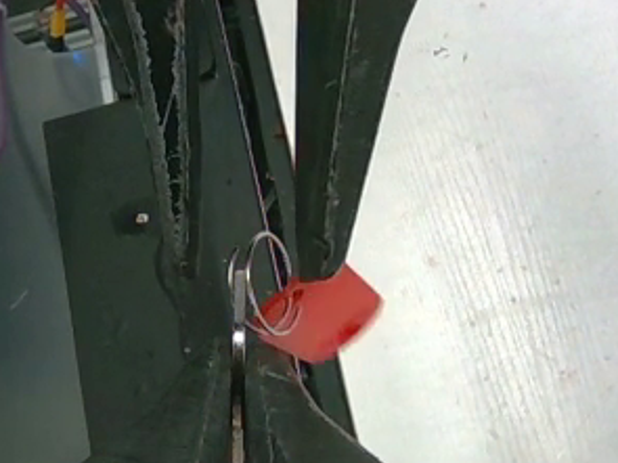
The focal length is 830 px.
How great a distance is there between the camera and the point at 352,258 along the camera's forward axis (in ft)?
1.66

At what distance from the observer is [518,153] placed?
1.693 feet

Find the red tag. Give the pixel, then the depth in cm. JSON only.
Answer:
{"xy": [321, 315], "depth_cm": 15.2}

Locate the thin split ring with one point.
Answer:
(258,283)

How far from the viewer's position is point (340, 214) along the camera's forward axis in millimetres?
130

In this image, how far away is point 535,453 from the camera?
0.46 m

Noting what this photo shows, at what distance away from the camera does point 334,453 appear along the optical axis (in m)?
0.09

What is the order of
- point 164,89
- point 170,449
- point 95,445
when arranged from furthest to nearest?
point 95,445
point 164,89
point 170,449

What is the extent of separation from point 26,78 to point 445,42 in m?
0.29

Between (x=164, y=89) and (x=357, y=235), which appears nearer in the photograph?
(x=164, y=89)

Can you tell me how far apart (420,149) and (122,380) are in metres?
0.23

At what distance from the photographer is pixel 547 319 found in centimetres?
48.5

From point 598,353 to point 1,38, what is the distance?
44.6cm

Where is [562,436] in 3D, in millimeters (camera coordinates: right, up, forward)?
(140, -114, 464)

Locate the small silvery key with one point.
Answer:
[239, 459]

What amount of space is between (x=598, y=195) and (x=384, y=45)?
41.6cm

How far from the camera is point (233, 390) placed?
12.9cm

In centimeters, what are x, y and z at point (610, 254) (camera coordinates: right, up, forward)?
(17.5, -1.4, 49.2)

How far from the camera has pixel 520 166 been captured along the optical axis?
514 millimetres

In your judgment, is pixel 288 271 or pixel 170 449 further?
pixel 288 271
